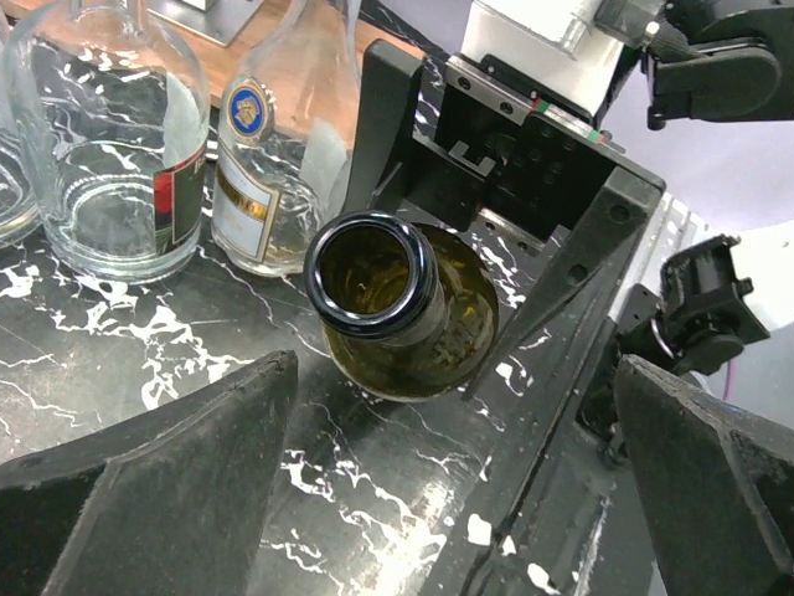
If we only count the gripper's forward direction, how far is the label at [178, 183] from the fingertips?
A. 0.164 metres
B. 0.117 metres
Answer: A
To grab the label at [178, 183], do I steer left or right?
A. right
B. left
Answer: B
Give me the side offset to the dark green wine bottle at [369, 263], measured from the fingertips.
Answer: 0.018 metres to the left.
